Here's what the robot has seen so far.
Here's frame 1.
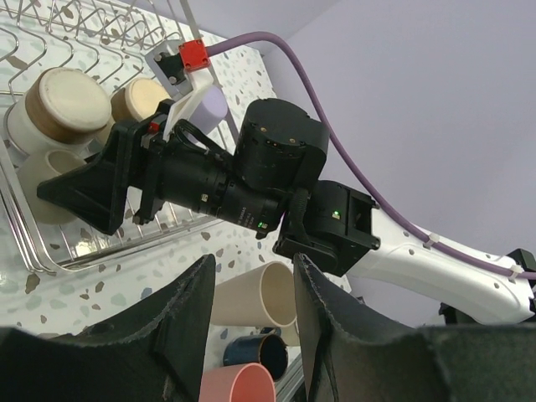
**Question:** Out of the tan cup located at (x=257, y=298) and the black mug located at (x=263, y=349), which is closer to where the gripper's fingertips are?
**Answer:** The tan cup

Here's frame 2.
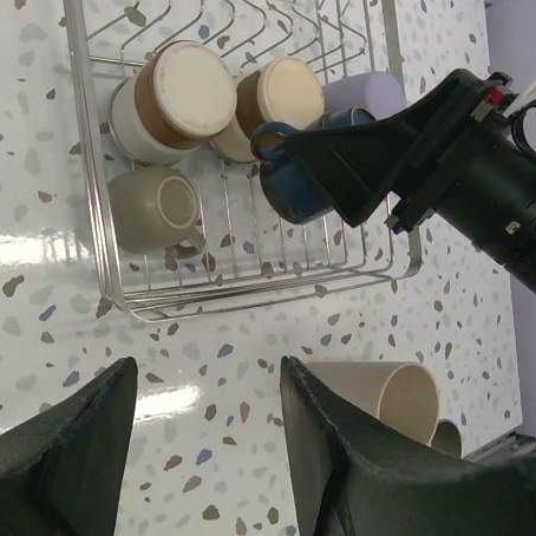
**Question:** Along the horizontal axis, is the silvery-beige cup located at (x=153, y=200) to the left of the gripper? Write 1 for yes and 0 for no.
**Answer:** 1

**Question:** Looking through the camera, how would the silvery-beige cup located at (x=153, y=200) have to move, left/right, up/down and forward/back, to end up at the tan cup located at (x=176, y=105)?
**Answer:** Right by 1.9 cm; up by 6.0 cm; back by 1.9 cm

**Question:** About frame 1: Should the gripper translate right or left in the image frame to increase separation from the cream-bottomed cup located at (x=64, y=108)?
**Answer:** Right

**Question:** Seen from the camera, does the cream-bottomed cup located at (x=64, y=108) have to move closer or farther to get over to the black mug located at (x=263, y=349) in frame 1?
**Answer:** Farther

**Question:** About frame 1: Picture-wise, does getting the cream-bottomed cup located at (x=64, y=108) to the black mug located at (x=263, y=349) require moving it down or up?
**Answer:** Down

